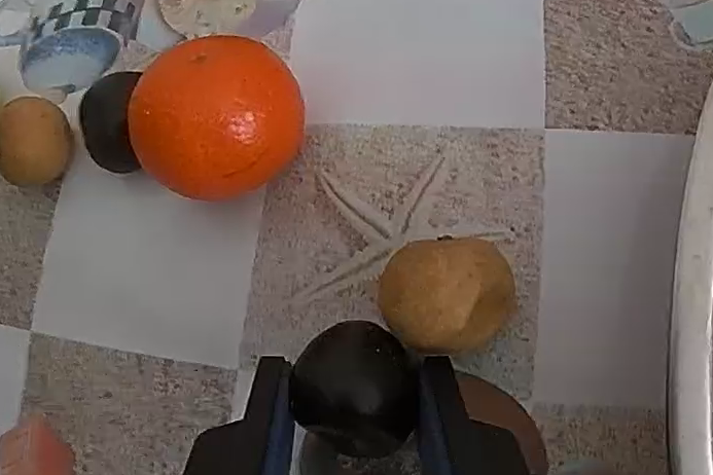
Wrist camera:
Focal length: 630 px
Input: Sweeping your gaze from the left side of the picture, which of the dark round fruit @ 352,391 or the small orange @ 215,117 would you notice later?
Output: The dark round fruit.
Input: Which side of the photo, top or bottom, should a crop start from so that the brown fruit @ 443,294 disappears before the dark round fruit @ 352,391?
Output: Top.
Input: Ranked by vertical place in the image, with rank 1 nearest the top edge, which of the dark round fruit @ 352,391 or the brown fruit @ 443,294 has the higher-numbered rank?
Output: The dark round fruit.
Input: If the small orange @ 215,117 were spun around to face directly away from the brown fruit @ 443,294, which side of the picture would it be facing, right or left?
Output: Left.
